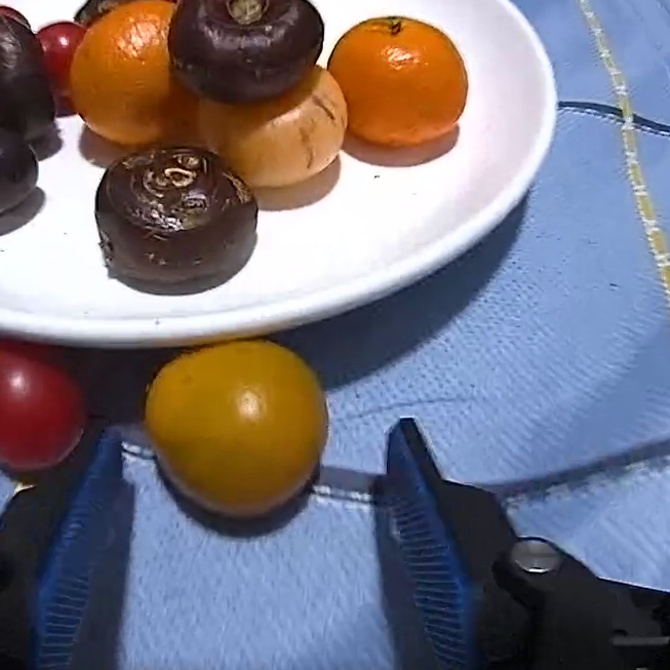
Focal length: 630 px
Input: What's the grasp width for the yellow tomato (m)?
Output: 0.036 m
Input: Estimate how far from the lens the yellow tomato is. Give it in m.
Output: 0.116 m
